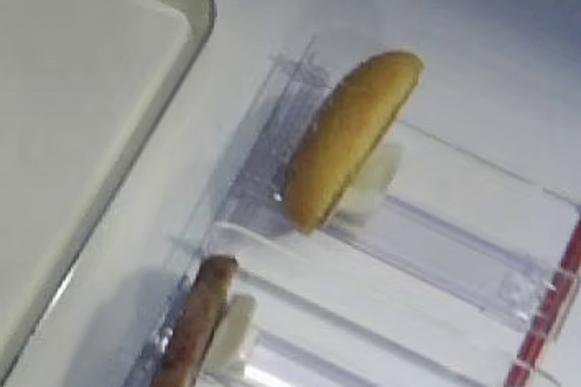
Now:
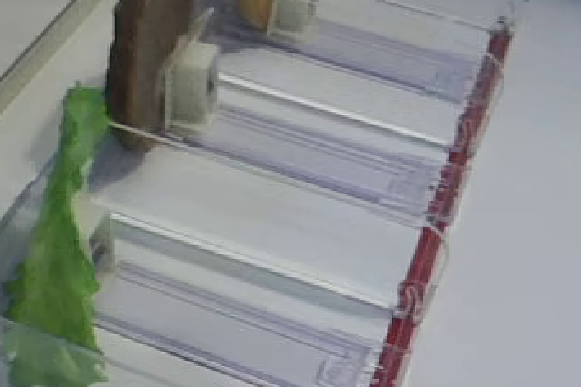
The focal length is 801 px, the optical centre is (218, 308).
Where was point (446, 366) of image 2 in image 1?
out of view
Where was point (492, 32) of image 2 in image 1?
out of view
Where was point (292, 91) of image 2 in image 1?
[341, 299]
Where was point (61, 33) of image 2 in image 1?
[98, 213]
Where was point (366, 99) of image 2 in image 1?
[420, 315]
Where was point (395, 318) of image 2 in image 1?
out of view
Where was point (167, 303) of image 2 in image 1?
out of view
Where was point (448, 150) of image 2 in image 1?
out of view
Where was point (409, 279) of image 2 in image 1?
out of view
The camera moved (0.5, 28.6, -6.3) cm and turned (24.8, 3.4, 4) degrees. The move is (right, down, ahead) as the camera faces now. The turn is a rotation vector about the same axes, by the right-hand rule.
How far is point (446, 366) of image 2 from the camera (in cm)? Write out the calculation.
In image 1: out of view, so can't triangulate
Estimated depth ≈ 34.2 cm
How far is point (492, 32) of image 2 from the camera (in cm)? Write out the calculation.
In image 1: out of view, so can't triangulate
Estimated depth ≈ 48.4 cm
